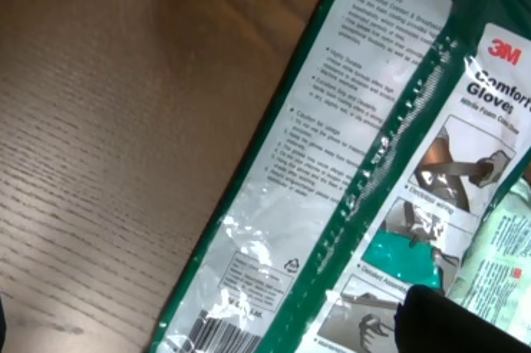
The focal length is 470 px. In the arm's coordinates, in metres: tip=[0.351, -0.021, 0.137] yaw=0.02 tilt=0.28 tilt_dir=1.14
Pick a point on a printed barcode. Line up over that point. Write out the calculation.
Printed barcode: at (220, 346)
Where the gripper would land: (159, 154)
Error right in the image ≈ 0.032 m
Error up in the image ≈ -0.105 m
Image right, in the arm's axes = (cos(yaw), sin(yaw)) = (cos(0.02), sin(0.02)) = (1.000, 0.020)
Image up, in the arm's axes = (-sin(yaw), cos(yaw)) = (-0.020, 1.000)
Move = error right * image right + error up * image up = 0.032 * (1.000, 0.020) + (-0.105) * (-0.020, 1.000) = (0.034, -0.104) m
Goal = tip + move = (0.351, -0.021) + (0.034, -0.104) = (0.385, -0.125) m
Length of the move = sqrt(0.034^2 + (-0.104)^2) = 0.109 m
Lined up before the move (within 0.02 m)? 0.109 >= 0.02, so no
